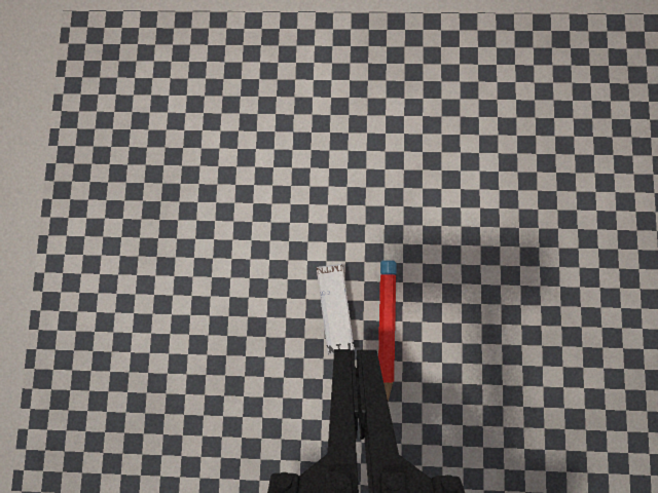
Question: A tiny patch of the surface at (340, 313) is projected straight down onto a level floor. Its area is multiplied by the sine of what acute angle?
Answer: 90 degrees.

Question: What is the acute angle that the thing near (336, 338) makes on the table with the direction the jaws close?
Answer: 82 degrees.

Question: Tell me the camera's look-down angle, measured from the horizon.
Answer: 84 degrees.

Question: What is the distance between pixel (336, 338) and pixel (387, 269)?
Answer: 50 mm.

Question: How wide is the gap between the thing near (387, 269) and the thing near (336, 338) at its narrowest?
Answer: 15 mm.

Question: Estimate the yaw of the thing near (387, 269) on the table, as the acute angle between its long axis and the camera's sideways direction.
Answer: 88 degrees.

